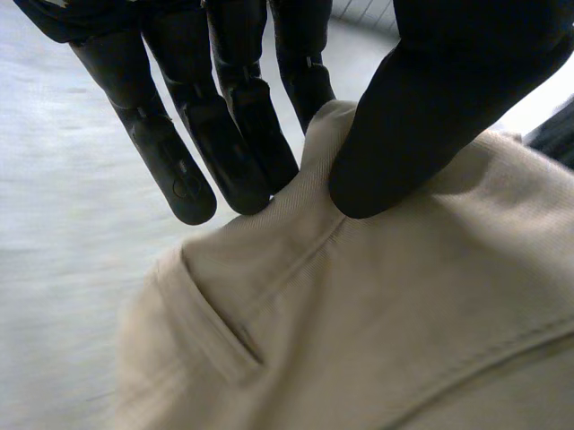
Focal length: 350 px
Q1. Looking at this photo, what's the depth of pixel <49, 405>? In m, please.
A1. 0.449

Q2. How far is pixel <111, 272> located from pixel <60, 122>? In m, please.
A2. 0.376

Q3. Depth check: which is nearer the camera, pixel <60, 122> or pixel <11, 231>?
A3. pixel <11, 231>

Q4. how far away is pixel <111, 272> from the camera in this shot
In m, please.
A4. 0.590

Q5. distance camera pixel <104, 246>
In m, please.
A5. 0.613

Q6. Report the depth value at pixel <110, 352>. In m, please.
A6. 0.516

